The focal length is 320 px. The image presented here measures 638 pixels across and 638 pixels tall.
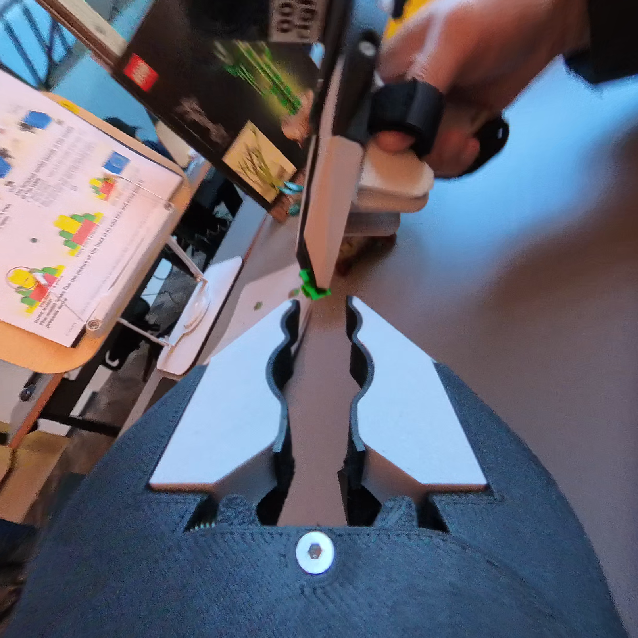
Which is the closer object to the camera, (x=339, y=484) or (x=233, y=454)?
(x=233, y=454)

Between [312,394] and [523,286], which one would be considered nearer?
[523,286]

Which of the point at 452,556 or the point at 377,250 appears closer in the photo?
the point at 452,556

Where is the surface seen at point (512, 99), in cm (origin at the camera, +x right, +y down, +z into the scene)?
(11.3, -12.7, 18.9)

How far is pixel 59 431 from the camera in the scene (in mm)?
3715

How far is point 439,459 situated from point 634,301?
0.532ft

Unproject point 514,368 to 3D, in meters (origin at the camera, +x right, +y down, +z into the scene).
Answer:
(0.111, 0.029, 0.178)

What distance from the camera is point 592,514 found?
5.06 inches

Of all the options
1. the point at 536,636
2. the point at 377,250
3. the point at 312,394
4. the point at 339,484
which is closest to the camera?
the point at 536,636

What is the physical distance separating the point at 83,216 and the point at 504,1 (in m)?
0.490

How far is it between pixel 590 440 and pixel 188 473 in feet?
0.557

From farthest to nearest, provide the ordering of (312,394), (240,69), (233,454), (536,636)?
(240,69)
(312,394)
(233,454)
(536,636)

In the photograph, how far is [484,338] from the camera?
0.198 m

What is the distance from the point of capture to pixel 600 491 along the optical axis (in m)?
0.130

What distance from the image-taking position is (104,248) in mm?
437

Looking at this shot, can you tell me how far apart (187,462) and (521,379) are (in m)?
0.174

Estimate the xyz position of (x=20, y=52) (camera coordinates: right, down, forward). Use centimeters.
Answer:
(-296.5, -263.5, 334.7)

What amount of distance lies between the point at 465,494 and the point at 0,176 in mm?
585

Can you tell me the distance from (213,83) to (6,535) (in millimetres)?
2153

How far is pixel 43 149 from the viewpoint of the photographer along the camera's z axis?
0.432 meters

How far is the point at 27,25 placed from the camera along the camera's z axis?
11.061 ft

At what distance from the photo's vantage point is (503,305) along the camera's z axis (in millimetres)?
200

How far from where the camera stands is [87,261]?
42.8 cm
